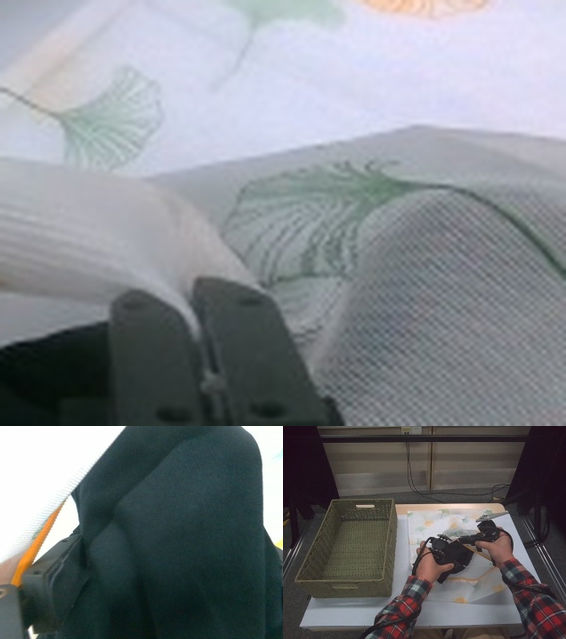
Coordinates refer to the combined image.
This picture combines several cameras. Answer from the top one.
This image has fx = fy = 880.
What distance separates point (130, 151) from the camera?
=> Around 27.8 cm.
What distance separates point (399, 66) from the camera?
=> Around 29.7 cm.
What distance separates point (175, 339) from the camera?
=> Around 9.9 cm.
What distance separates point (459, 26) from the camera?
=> Around 30.8 cm.
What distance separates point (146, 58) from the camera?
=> Around 30.6 cm.
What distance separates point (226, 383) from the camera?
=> Around 8.9 cm.
